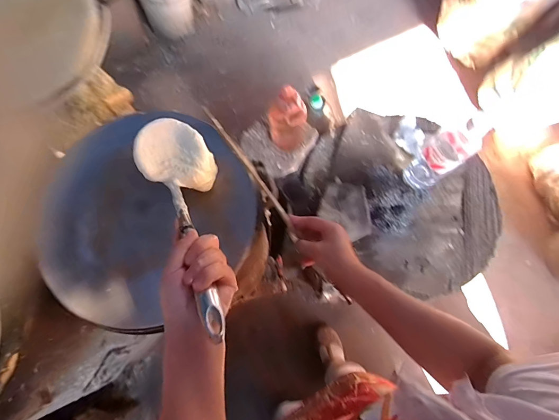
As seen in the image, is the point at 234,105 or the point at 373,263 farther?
the point at 234,105

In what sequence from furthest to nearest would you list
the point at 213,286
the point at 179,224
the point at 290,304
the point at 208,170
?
the point at 290,304, the point at 208,170, the point at 179,224, the point at 213,286

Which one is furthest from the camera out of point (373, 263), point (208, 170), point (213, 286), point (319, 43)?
point (319, 43)

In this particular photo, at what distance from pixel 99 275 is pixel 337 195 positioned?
1.497 feet

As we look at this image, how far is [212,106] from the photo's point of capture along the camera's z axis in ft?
5.261

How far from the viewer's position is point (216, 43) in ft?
5.856

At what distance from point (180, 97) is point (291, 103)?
94.9 centimetres

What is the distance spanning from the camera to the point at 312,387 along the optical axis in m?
1.339

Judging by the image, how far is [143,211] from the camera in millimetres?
533

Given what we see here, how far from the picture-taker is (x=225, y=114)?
1642 millimetres

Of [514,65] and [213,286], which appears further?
[514,65]

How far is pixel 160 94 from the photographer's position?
1.640 metres

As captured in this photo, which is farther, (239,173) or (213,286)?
(239,173)

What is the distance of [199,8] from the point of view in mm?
1804

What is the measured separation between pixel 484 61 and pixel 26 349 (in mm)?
2340

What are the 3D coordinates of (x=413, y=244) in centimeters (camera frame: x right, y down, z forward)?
(26.9, 7.0, 64.0)

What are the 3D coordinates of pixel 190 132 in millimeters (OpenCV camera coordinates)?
(-136, -119, 491)

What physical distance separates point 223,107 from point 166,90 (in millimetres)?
312

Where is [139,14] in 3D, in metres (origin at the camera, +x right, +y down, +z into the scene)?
(-0.735, -1.026, 1.675)

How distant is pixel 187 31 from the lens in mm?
1784

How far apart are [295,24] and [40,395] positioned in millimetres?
1965

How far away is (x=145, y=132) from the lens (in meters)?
0.462

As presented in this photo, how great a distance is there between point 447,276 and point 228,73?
1.488 meters
